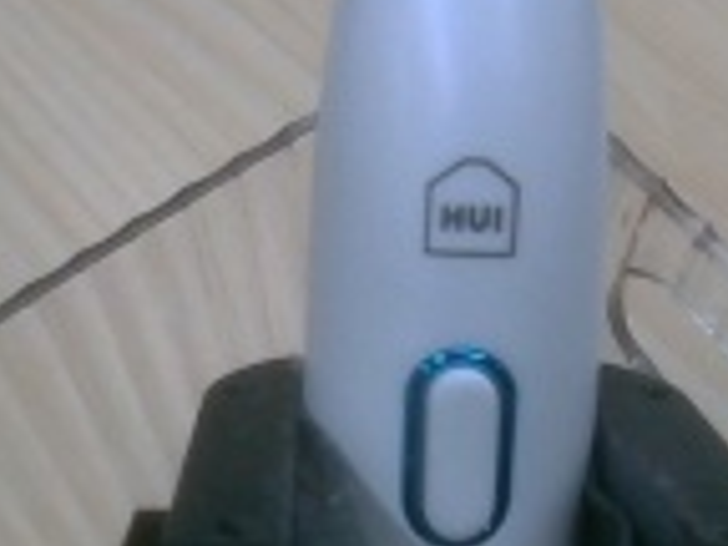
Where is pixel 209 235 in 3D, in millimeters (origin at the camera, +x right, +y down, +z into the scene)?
(-35, -8, 249)

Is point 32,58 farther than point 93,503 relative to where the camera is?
Yes

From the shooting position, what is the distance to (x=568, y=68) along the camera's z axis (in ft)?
0.28

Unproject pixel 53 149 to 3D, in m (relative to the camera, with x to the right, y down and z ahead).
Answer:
(-0.074, -0.029, 0.265)

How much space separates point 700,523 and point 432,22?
0.132ft

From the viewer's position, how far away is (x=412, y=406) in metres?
0.08

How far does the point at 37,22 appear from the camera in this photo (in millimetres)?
289

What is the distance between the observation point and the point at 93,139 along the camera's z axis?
10.48 inches

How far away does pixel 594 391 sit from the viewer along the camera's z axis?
0.299ft

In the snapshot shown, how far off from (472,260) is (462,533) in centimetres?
2.1

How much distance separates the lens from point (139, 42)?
0.28m

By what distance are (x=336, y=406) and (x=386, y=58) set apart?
0.089 feet

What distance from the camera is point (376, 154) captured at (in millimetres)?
84

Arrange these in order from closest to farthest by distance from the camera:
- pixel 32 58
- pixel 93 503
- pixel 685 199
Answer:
1. pixel 93 503
2. pixel 685 199
3. pixel 32 58

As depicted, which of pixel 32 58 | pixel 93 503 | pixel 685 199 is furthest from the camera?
pixel 32 58

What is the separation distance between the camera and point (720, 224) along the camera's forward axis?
0.25m

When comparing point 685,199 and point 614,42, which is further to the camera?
point 614,42

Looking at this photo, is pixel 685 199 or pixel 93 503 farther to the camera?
pixel 685 199

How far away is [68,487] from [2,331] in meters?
0.04

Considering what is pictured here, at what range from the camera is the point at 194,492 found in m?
0.08

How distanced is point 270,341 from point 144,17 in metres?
0.10

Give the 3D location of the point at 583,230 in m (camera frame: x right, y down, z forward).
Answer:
(0.017, -0.003, 0.086)

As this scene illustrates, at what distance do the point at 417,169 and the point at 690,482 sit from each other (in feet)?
0.10
